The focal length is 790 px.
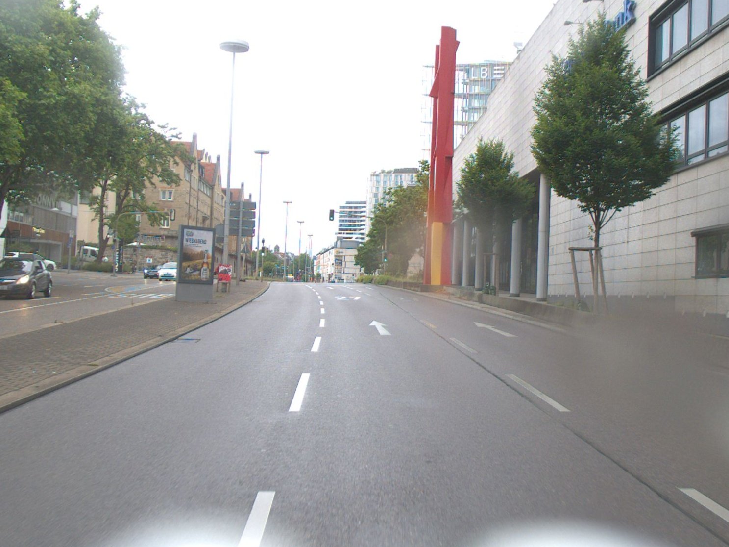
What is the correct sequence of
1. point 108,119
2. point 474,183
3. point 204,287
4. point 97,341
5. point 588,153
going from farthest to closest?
1. point 108,119
2. point 474,183
3. point 204,287
4. point 588,153
5. point 97,341

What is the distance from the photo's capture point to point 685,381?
435 inches

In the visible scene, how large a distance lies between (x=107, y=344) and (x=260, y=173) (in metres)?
62.9

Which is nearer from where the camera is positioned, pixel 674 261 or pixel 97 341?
pixel 97 341

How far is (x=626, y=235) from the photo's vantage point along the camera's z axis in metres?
30.9

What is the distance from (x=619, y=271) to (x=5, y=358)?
83.0 ft

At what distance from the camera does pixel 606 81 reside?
20.8m

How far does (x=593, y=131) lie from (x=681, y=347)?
8.22m

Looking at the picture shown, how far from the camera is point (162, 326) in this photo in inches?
719

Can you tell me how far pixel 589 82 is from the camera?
20916 millimetres

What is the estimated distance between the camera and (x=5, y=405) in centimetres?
831

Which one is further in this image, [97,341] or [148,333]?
[148,333]

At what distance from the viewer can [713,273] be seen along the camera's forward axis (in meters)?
23.5

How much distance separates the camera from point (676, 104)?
26856 mm

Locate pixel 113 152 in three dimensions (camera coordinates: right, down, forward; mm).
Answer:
(-16055, -7420, 51250)

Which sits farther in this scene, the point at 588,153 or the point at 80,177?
the point at 80,177

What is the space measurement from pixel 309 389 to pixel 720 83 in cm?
1861

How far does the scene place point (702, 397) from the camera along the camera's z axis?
9634 mm

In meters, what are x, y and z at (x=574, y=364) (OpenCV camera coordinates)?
(3.40, 1.41, 12.68)

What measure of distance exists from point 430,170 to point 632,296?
85.0ft

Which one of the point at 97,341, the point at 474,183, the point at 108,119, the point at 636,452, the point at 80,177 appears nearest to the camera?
the point at 636,452

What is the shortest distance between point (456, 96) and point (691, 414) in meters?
44.4

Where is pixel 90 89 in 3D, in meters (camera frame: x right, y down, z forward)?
(-14.18, -9.07, 41.45)
